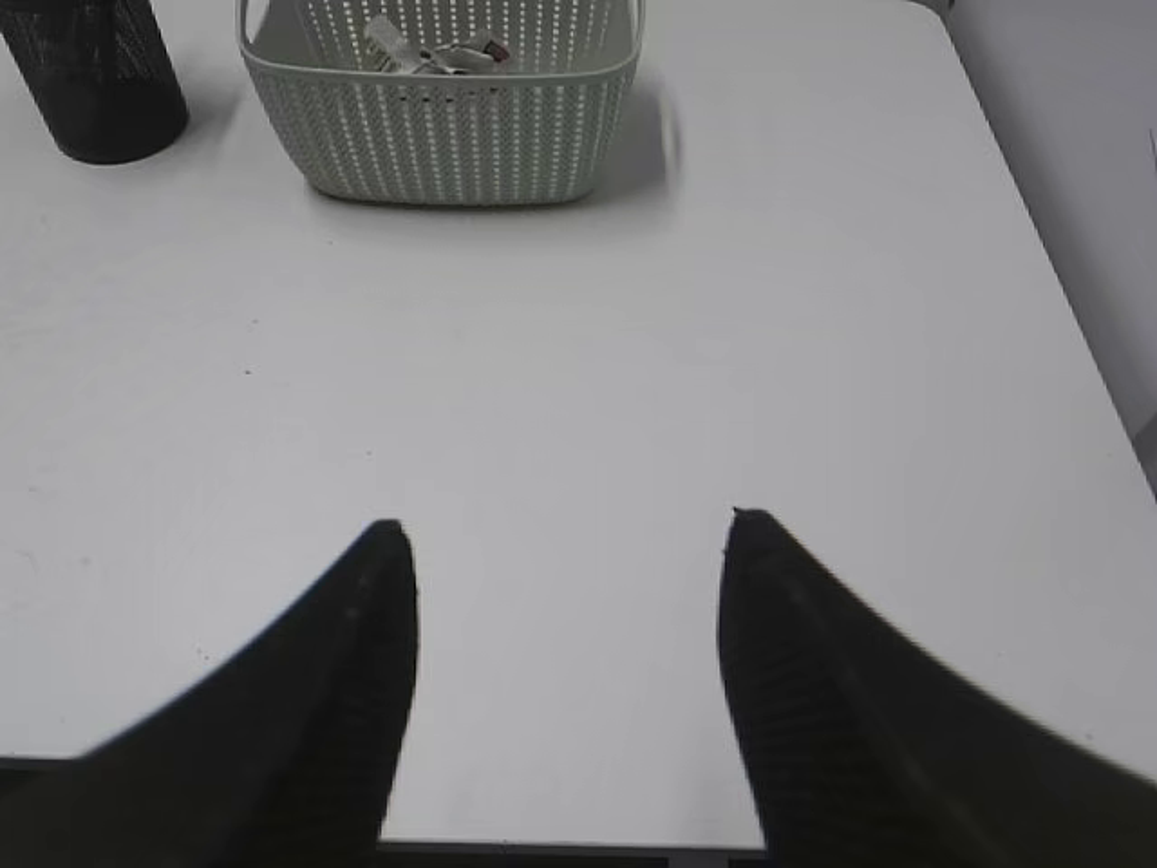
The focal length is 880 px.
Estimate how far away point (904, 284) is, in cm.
47.2
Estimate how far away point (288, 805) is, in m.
0.068
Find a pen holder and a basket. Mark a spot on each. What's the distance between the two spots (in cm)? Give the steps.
Pen holder: pixel (91, 75), depth ≈ 48.1 cm
Basket: pixel (454, 118), depth ≈ 44.4 cm
Difference in the image plane ≈ 20.3 cm
Depth difference = 48.1 − 44.4 = 3.7 cm
Straight-line distance = √(difference in the image plane² + depth difference²) = √(20.3² + 3.7²) = 20.6 cm
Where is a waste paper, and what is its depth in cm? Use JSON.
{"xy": [460, 58], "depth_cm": 54.7}
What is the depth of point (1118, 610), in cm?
36.0
